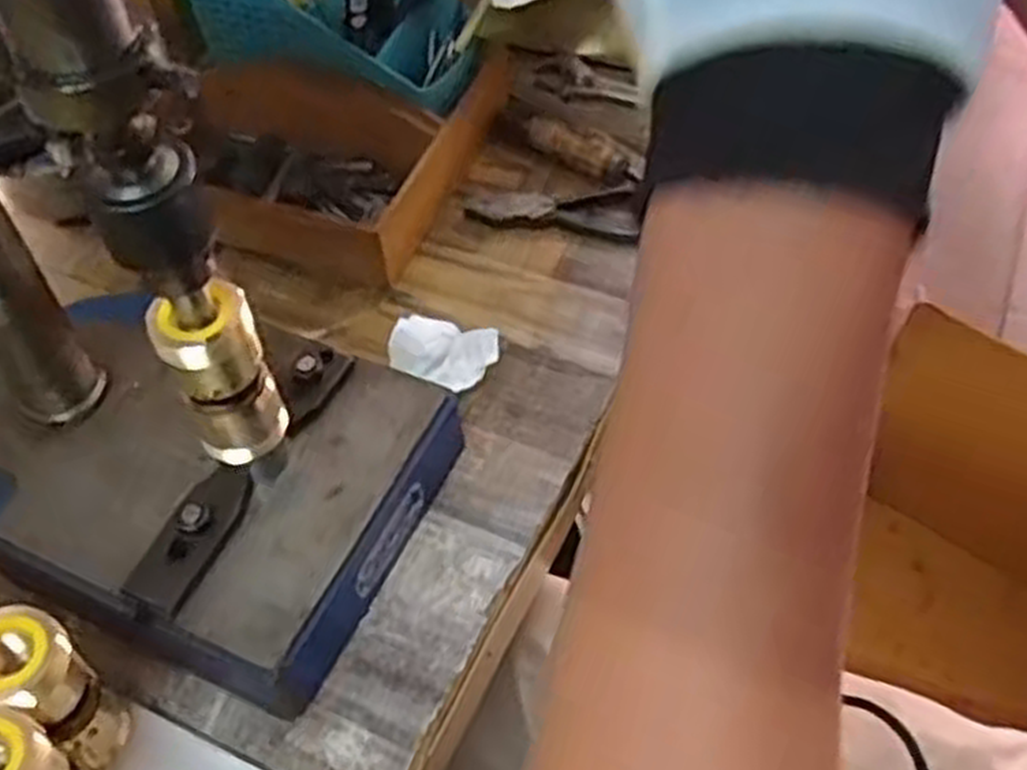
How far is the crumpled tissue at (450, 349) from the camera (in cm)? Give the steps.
Edges: (387, 342), (498, 363)
Physical size ≈ 6.4 cm
Size in pixels = √((498 − 387)² + (363 − 342)²) = 113 px
Focal length ≈ 1010 px
Depth = focal length × physical size ÷ size in pixels = 1010 × 6.4 ÷ 113 = 57.2 cm
